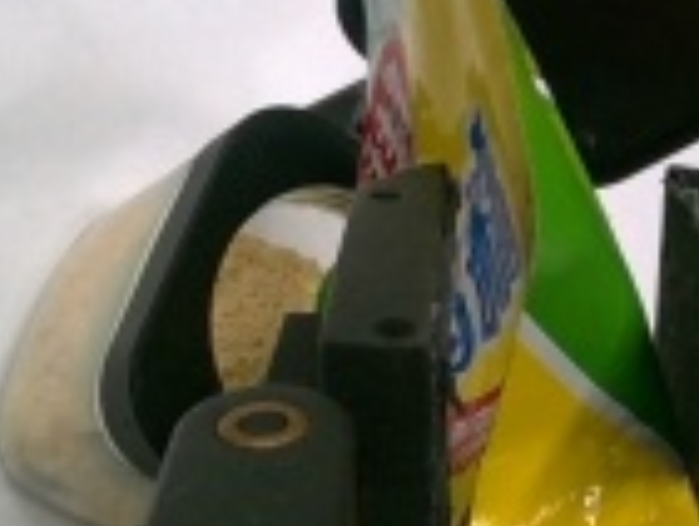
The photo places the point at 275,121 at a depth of 20.4 centimeters.
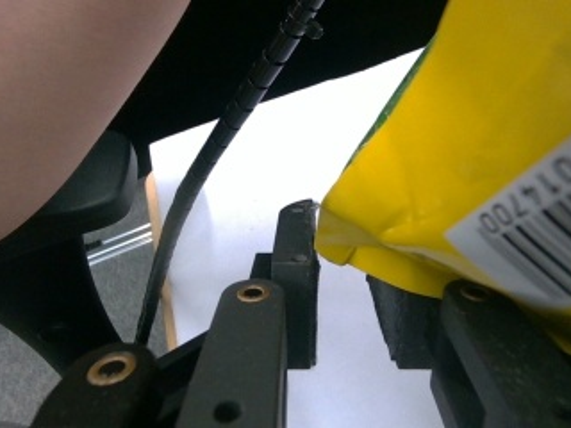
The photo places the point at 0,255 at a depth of 22.9 centimeters.
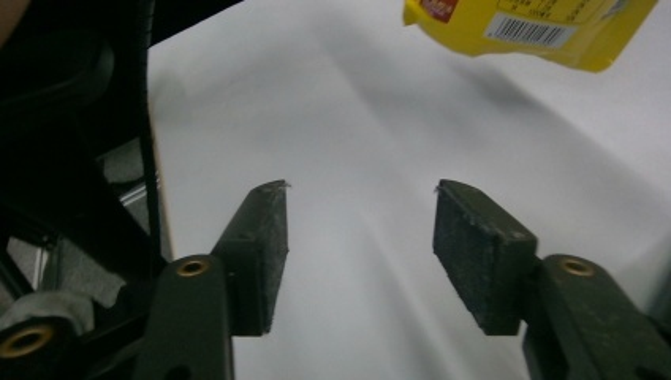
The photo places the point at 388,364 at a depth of 14.7 centimeters.
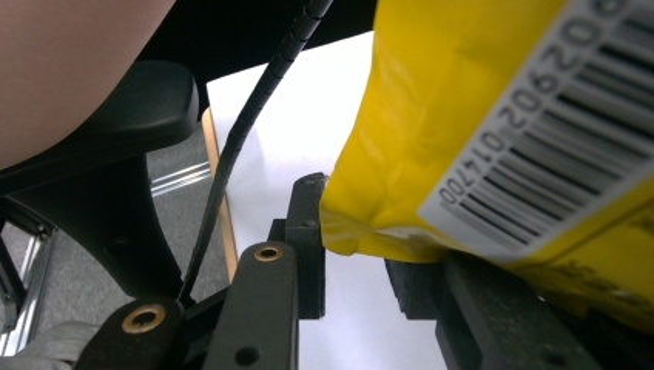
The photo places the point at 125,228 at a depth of 29.1 centimeters.
